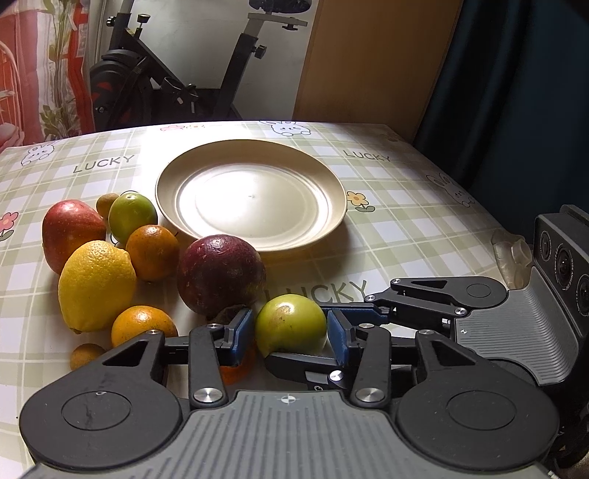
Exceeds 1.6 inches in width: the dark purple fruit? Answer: yep
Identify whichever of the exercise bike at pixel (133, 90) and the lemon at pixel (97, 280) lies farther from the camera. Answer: the exercise bike
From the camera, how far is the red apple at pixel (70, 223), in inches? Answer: 6.1 inches
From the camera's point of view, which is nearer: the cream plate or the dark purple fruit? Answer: the dark purple fruit
